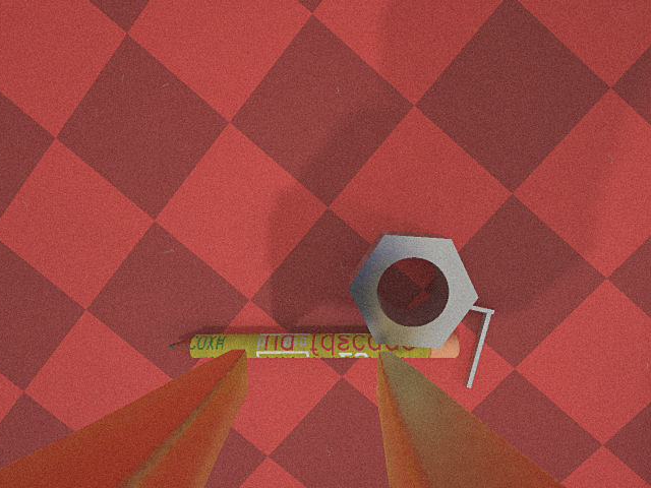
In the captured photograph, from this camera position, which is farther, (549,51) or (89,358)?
(89,358)

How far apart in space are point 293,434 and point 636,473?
14.7 centimetres

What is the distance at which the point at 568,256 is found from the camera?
0.388ft

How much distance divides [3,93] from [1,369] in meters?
0.12

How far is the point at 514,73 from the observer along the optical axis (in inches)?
4.45

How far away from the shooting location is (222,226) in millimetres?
134

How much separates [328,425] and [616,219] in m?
0.14

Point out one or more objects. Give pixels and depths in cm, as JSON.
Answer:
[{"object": "hex key", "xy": [479, 341], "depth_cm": 12.4}, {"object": "pen", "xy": [307, 346], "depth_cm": 12.7}, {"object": "nut", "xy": [421, 317], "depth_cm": 11.5}]

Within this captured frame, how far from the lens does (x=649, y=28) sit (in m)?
0.10

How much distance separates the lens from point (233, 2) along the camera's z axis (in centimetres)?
12.3

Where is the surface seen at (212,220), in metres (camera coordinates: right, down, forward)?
(-0.045, -0.010, 0.135)

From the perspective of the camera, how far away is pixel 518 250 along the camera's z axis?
121 millimetres

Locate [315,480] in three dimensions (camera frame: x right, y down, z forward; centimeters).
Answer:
(-0.4, 10.5, 14.4)

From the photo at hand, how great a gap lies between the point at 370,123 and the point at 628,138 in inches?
3.79

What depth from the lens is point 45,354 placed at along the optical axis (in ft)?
0.50

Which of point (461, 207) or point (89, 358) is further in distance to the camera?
point (89, 358)

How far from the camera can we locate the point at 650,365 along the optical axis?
0.12 metres
